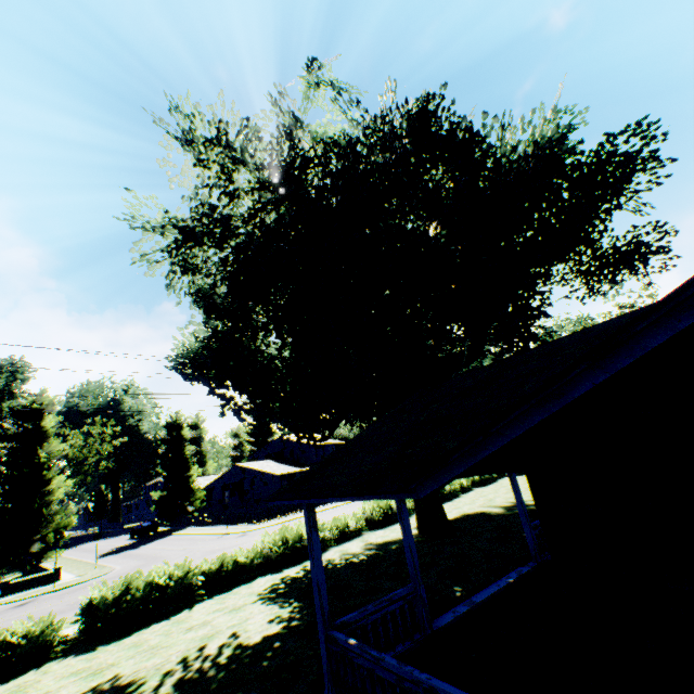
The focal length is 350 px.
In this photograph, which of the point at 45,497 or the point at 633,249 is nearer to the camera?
the point at 633,249

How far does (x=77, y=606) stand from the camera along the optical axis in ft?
53.1

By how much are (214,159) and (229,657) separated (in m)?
18.8

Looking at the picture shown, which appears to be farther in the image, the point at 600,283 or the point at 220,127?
the point at 600,283

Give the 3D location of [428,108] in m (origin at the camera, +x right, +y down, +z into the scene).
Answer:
(4.27, -12.41, 18.09)

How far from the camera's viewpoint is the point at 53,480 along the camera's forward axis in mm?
32188

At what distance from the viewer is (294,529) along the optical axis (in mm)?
17828

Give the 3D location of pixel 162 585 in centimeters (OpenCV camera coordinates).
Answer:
(-715, 921, 1342)

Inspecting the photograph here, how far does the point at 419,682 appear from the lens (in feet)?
15.2

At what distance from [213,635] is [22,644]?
5.89m

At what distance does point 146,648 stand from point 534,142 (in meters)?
23.5

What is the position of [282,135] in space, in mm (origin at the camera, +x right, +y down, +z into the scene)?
(-3181, -10453, 17109)

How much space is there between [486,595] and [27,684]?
12389 millimetres

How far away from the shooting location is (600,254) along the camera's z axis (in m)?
17.1

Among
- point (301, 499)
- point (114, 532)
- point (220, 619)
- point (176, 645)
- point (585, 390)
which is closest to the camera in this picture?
point (585, 390)

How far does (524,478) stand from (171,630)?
29.7 meters

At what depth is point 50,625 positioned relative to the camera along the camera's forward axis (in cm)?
1111

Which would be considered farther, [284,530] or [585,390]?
[284,530]

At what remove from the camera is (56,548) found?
70.9ft

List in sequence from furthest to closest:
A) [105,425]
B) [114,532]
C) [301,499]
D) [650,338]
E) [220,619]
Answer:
[105,425]
[114,532]
[220,619]
[301,499]
[650,338]

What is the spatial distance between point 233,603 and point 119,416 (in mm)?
72012

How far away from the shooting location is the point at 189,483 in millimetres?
47469

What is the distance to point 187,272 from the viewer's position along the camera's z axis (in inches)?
631
